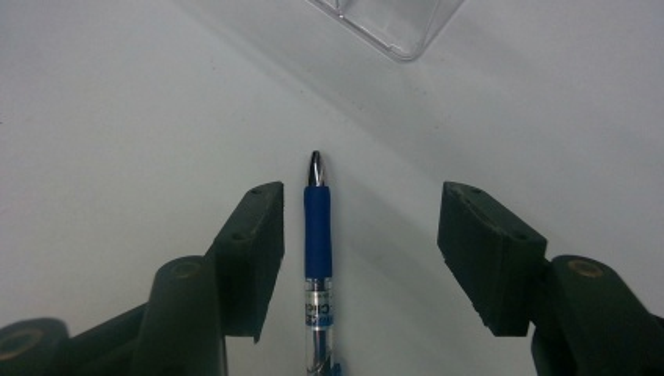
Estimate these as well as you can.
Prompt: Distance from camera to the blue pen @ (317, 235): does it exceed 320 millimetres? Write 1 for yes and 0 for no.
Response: 0

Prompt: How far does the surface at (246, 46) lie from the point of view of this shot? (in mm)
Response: 168 millimetres

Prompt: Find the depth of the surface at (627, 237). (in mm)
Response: 142 millimetres

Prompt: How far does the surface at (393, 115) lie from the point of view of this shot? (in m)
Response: 0.157 metres

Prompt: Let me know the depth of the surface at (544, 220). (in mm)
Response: 146 millimetres

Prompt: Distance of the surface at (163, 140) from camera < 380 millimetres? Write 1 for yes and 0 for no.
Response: 1

